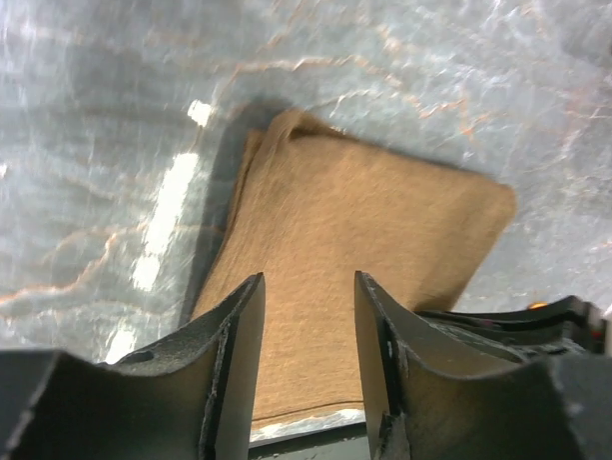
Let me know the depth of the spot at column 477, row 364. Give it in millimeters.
67 mm
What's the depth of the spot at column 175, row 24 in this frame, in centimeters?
16.1 cm
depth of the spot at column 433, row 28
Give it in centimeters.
22.5 cm
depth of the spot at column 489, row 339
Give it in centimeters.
28.6 cm
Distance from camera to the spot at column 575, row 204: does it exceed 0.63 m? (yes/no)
no
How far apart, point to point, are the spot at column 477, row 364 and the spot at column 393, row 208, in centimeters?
20.4 cm
